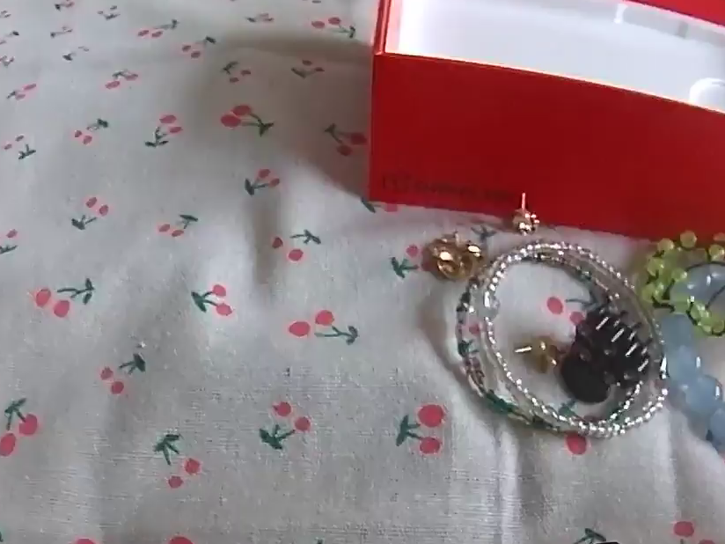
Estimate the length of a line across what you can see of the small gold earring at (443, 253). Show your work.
Physical span ≈ 1.8 cm
Endpoints: (424, 246), (478, 267)
Span in the image = √((478 - 424)² + (267 - 246)²) = 58 px
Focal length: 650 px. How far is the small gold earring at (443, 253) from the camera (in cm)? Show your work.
Depth = focal length · physical span / span in the image = 650 · 1.8 / 58 = 20.2 cm
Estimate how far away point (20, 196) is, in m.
0.217
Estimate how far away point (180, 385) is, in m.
0.176
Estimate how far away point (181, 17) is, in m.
0.270
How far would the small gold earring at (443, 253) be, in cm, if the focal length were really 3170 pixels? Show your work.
Depth = focal length · physical span / span in the image = 3170 · 1.8 / 58 = 98.4 cm
